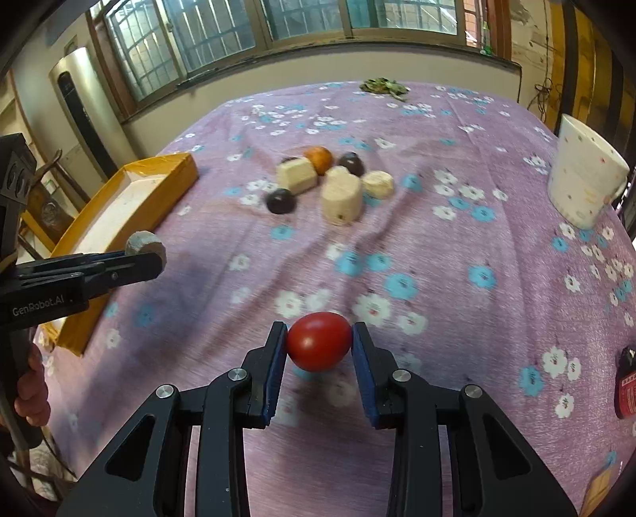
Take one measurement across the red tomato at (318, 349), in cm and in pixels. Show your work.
Actual span ≈ 2.7 cm
Edges: (318, 312), (318, 371)
Apparent span = 371 - 312 = 59 px
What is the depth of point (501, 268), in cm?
14.8
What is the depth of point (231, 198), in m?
0.259
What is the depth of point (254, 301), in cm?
17.1
